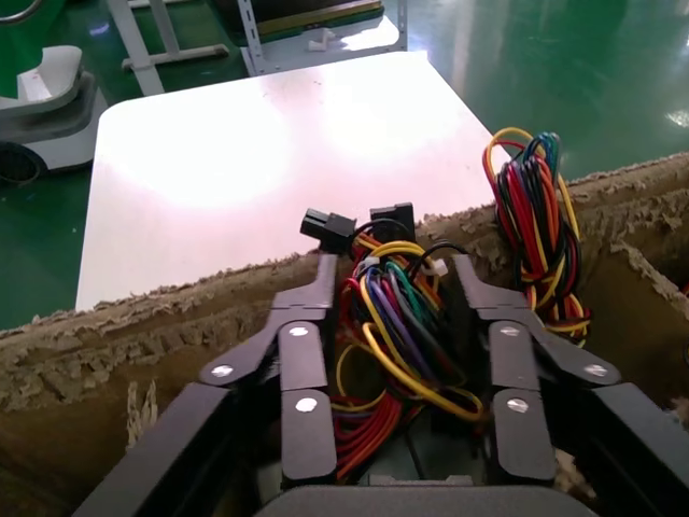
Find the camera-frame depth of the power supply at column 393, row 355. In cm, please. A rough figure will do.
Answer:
Depth: 16 cm.
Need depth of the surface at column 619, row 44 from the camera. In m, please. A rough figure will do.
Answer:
It's roughly 2.19 m from the lens.
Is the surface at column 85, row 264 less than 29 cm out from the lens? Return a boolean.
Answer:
false
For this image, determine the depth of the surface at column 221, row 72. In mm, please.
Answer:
Its depth is about 2298 mm.
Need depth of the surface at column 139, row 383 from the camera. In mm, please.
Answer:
It's about 200 mm away.
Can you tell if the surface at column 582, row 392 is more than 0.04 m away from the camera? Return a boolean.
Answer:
true
